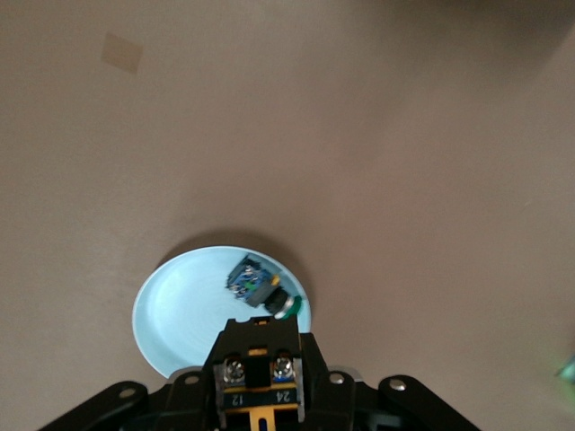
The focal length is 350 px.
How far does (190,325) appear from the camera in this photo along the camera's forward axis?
0.39 metres

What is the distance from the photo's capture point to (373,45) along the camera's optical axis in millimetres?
312

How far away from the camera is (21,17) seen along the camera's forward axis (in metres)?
0.28

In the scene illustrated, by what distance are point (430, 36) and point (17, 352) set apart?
0.53m

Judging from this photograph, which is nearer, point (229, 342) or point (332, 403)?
point (332, 403)

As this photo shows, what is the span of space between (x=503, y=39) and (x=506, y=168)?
0.12m

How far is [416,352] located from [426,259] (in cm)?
12.9

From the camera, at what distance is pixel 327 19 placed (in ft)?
0.99

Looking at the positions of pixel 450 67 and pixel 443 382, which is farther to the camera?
pixel 443 382

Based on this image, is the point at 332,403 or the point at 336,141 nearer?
the point at 332,403

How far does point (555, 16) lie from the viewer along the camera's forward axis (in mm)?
321

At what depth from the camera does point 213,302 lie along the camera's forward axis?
1.242ft

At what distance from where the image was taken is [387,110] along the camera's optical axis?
0.33 metres

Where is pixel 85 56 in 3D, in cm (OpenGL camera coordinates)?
(-17.3, 13.8, -29.1)

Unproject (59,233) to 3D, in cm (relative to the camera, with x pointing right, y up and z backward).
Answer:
(-22.6, -1.4, -33.9)

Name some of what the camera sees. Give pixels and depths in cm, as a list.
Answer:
- light blue plate (175, 311): 37.7 cm

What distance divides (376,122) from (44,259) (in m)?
0.36

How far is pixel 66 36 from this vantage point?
28.5cm
